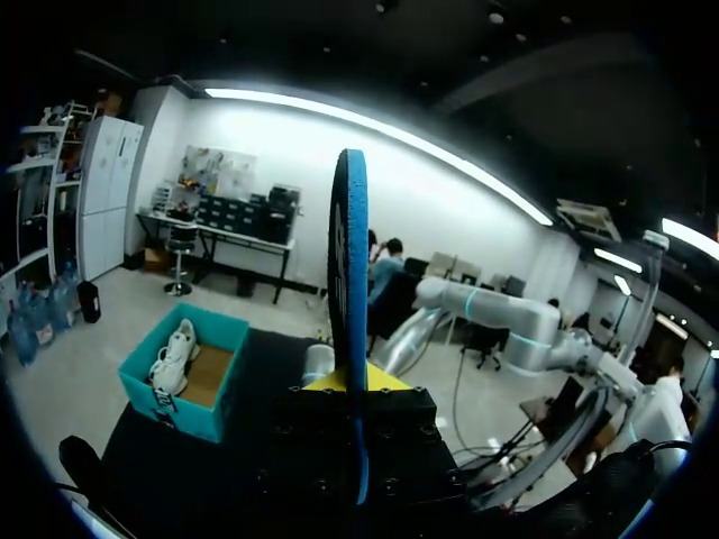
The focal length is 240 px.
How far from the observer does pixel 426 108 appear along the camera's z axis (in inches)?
96.10

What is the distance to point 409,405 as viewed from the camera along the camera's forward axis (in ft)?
0.25

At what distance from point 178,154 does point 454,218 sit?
434.7 centimetres

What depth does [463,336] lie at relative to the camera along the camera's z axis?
3615mm

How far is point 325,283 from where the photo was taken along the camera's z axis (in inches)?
132.12

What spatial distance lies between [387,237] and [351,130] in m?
1.60

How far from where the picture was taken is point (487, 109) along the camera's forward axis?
2.27 metres

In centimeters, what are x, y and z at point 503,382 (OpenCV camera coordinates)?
(187.1, 139.0, 245.0)

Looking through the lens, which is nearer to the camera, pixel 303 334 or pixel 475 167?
pixel 303 334

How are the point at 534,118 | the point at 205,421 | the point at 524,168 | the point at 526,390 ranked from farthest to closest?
the point at 524,168 → the point at 526,390 → the point at 534,118 → the point at 205,421

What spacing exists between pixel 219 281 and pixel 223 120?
228.2cm

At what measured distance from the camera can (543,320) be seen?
1.311 ft

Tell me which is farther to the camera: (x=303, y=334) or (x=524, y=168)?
(x=524, y=168)

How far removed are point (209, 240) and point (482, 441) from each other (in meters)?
3.99

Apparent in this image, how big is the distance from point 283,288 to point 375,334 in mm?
1546

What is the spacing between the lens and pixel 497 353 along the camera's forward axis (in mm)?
2999

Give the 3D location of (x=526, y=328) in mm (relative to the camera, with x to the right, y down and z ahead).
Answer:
(372, 118, 427)

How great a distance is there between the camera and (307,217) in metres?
3.02

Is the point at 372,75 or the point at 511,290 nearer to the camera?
the point at 372,75

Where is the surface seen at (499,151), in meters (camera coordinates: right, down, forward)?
(2.108, -1.887, 2.779)

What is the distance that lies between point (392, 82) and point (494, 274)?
11.706ft

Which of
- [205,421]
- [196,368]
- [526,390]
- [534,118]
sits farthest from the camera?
[526,390]

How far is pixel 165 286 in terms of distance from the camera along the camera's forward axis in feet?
6.85
